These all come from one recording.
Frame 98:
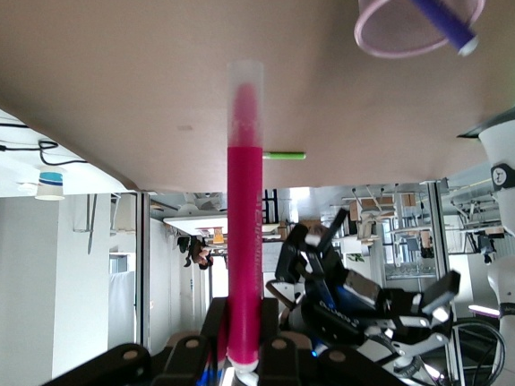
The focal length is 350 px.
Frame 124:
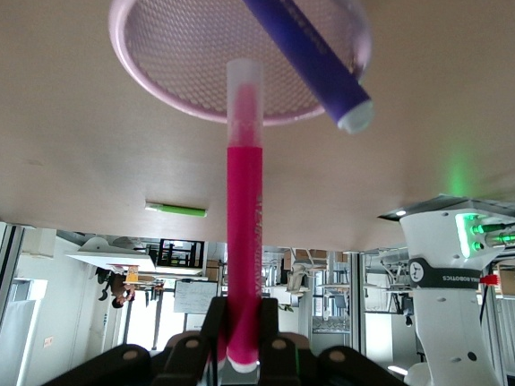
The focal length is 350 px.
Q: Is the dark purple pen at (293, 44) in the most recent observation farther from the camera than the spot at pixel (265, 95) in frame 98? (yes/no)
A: No.
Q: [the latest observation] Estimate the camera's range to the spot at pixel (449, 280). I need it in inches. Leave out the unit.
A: 23.2
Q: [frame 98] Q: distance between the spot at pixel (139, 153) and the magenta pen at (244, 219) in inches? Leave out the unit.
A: 30.2
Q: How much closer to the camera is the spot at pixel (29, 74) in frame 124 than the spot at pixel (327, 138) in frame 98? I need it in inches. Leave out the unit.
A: 19.5
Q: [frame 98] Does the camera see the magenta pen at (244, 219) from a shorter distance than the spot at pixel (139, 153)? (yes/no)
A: Yes.
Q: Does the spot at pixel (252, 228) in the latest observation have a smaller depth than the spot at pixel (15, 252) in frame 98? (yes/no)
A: Yes.
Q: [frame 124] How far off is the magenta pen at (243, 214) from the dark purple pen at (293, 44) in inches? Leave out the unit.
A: 2.6
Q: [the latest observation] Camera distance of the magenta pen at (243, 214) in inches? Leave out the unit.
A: 5.4
